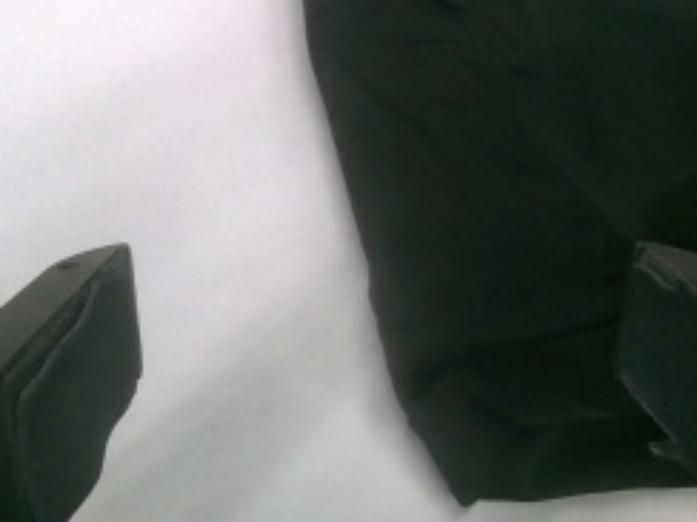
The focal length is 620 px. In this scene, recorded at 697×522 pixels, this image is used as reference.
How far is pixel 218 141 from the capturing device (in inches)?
7.05

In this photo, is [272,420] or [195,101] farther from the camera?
[195,101]

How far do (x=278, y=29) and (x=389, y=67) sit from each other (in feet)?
0.14

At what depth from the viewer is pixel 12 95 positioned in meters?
0.17

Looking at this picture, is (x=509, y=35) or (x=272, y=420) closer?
(x=272, y=420)

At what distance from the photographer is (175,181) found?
6.69 inches

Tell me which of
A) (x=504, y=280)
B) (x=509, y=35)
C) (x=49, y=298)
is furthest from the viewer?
(x=509, y=35)

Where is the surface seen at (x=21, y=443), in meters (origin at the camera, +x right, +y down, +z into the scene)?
(-0.035, 0.020, 0.065)

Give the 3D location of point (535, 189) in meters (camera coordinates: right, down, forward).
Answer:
(0.054, -0.021, 0.183)

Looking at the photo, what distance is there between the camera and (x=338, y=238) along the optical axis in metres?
0.17

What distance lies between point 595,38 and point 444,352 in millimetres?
125

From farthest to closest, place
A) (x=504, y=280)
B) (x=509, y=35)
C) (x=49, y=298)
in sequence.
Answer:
(x=509, y=35)
(x=504, y=280)
(x=49, y=298)

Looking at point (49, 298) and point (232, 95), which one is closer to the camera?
point (49, 298)

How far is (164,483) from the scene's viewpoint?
13.4 cm

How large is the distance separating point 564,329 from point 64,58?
0.540ft

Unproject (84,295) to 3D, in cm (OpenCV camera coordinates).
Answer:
(-3.6, 0.5, 8.2)

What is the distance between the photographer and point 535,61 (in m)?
0.20

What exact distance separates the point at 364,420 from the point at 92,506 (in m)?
0.06

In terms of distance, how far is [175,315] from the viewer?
0.499 feet

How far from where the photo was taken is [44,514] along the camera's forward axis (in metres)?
0.07

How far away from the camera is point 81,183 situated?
0.16 metres

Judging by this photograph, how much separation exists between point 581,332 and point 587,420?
0.03 m

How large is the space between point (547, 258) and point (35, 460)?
142 millimetres
